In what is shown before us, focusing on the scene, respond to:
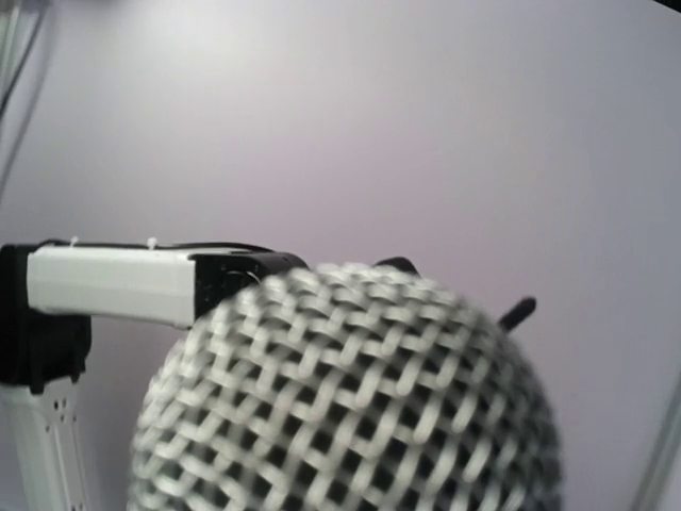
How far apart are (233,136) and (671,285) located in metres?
0.652

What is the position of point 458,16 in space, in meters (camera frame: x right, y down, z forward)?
(0.157, -0.305, 0.649)

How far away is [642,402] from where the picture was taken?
0.743 m

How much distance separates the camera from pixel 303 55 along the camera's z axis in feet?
2.125

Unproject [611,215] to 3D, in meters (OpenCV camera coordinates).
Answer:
(0.379, -0.055, 0.696)

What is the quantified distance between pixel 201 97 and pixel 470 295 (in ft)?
1.401

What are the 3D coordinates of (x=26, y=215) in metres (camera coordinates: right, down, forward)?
(-0.409, -0.053, 0.658)

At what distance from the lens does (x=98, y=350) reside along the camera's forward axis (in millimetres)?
682

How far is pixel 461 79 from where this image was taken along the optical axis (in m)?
0.661

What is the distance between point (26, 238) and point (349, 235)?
16.88 inches

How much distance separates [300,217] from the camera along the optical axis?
67.4cm

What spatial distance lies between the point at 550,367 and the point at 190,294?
1.804ft

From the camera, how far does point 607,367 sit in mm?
729

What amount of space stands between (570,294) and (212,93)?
543 mm

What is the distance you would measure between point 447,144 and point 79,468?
559 mm

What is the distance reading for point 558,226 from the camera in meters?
0.694

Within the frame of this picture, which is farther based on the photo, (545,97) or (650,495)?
(650,495)

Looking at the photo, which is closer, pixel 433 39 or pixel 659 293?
pixel 433 39

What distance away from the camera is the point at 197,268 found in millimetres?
365

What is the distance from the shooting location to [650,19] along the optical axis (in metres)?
0.659
